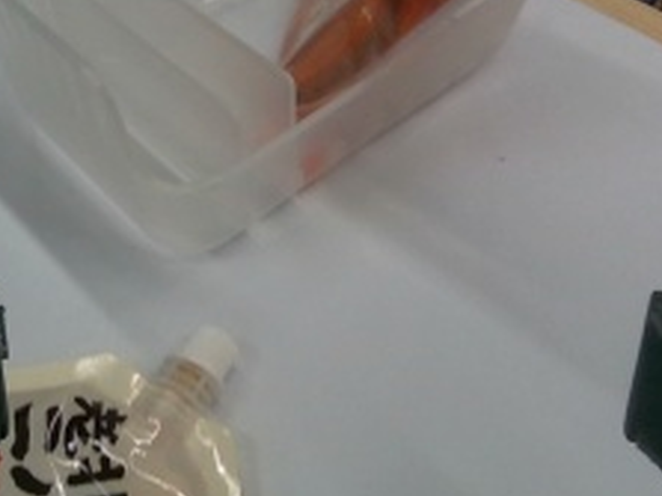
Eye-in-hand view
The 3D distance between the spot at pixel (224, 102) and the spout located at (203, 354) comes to 0.084 meters.
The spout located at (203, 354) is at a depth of 0.205 meters.
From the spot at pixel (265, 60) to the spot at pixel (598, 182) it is 0.159 meters.
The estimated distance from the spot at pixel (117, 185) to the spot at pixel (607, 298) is 0.189 meters.
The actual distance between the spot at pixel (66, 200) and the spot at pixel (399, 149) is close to 0.146 meters.
